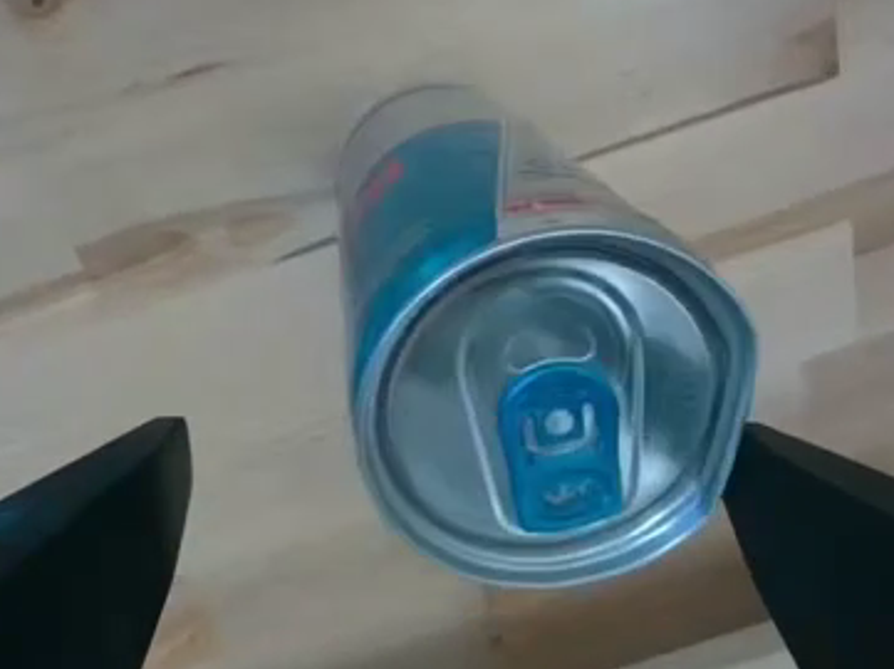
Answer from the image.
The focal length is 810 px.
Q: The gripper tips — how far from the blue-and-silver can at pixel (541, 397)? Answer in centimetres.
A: 1.8
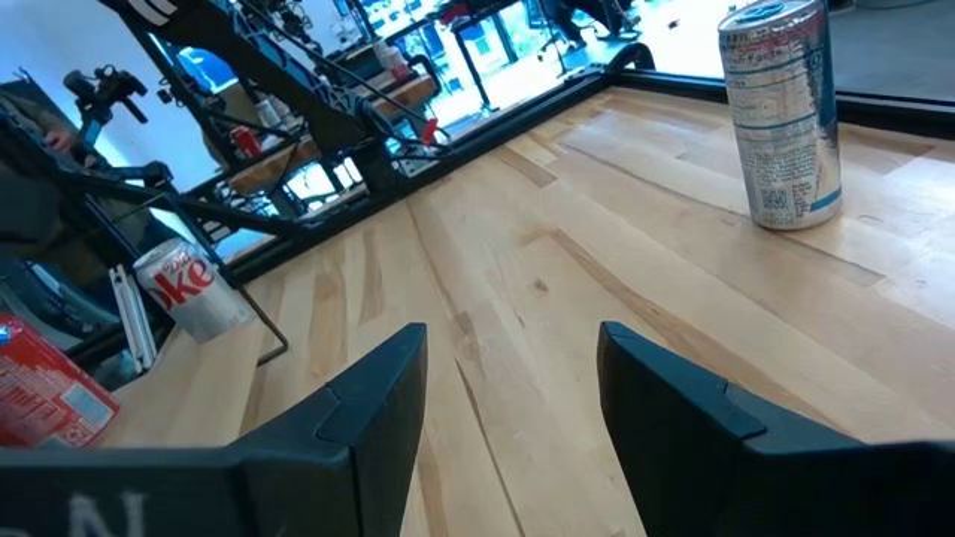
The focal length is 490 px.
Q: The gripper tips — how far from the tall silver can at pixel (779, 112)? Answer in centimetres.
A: 25.5
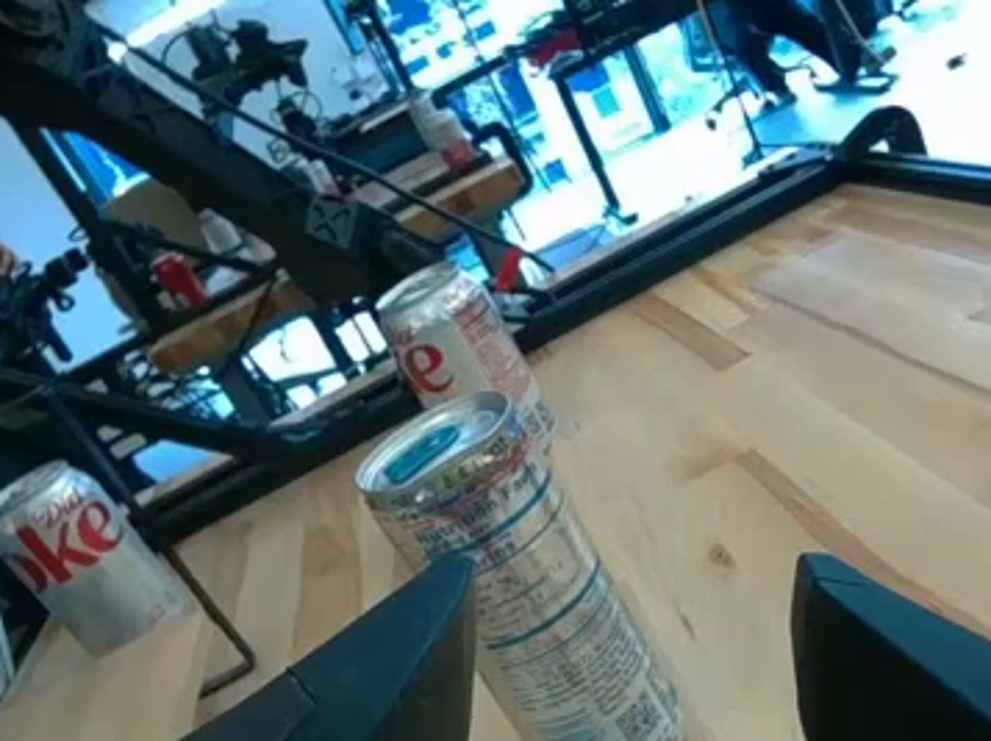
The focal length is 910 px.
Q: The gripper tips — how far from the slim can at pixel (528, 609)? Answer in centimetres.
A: 15.5
